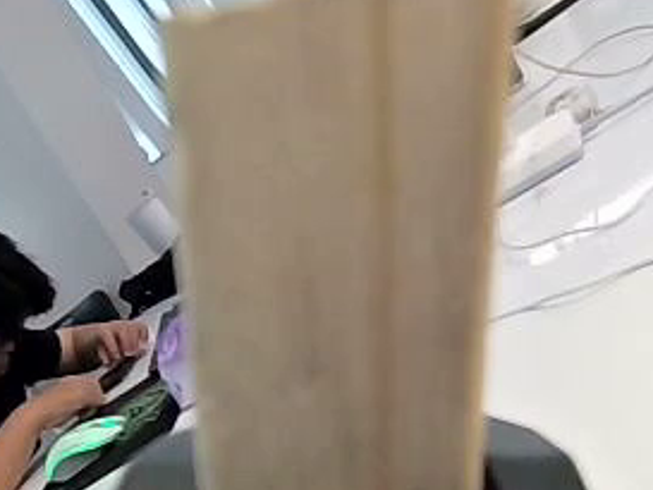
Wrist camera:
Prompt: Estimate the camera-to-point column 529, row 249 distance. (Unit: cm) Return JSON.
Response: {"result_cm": 53.9}

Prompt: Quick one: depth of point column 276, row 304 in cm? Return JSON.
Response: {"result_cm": 5.9}

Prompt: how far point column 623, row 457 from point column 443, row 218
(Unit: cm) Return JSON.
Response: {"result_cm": 27.6}

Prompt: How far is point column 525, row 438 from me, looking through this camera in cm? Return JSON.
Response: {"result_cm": 7.4}

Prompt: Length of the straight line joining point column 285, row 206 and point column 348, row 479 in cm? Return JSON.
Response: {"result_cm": 2.3}

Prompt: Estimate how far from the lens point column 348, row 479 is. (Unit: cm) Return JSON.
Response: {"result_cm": 5.8}

